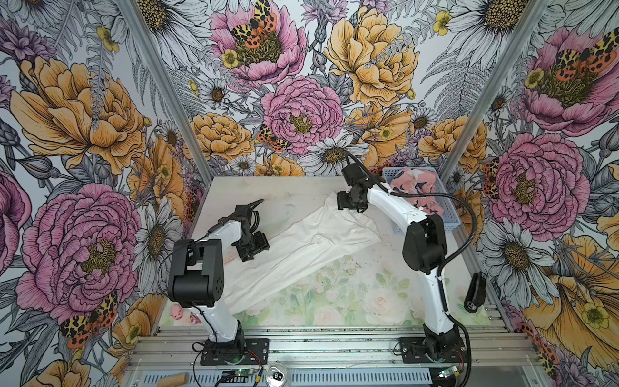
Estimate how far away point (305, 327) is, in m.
0.816
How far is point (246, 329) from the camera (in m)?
0.817
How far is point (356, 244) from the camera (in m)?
0.993
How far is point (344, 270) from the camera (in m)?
0.929
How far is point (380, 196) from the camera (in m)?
0.684
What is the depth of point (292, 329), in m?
0.820
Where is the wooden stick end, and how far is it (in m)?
(182, 377), 0.692 m
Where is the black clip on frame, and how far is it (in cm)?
(475, 298), 81.5 cm
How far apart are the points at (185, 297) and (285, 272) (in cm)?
46.4
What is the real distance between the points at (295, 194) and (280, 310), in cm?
53.4
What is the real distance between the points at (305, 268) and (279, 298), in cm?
14.2
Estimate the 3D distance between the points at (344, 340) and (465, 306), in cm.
43.4
